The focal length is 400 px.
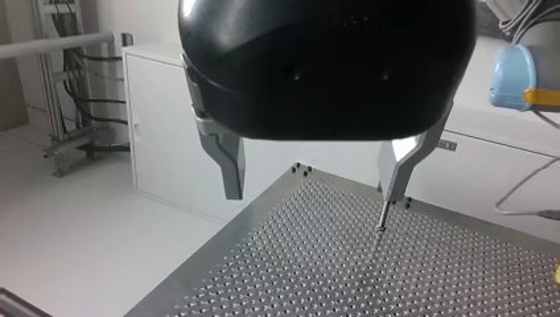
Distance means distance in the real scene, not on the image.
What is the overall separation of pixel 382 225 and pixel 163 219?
1.291m

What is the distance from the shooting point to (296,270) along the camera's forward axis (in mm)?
647

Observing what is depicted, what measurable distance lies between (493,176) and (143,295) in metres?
1.233

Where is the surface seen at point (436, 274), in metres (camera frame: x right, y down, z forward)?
(0.256, 0.174, 0.678)

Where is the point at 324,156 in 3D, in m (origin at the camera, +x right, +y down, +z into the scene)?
(0.144, -0.053, 1.456)

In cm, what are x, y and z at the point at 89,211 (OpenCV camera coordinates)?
(-88.4, 18.6, 182.3)

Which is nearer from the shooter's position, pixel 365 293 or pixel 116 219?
pixel 365 293

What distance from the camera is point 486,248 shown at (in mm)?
760

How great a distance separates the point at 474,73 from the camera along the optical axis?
4.447 feet

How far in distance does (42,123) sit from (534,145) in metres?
2.505

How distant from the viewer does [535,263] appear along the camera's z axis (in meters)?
0.735

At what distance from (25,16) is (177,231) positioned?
1.353 m

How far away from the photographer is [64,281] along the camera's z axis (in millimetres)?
1444

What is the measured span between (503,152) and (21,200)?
6.507 ft

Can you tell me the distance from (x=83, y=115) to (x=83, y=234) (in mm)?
756

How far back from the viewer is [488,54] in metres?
1.320

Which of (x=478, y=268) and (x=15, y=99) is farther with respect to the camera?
(x=15, y=99)

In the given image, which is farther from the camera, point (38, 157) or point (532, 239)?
point (38, 157)

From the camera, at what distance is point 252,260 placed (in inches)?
25.77

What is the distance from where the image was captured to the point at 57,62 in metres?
1.929

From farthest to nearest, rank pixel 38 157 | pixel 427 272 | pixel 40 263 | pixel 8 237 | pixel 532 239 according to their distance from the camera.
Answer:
pixel 38 157, pixel 8 237, pixel 40 263, pixel 532 239, pixel 427 272

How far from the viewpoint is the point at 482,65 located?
1339mm

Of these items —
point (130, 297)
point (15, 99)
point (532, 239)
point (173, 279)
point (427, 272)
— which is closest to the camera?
point (173, 279)
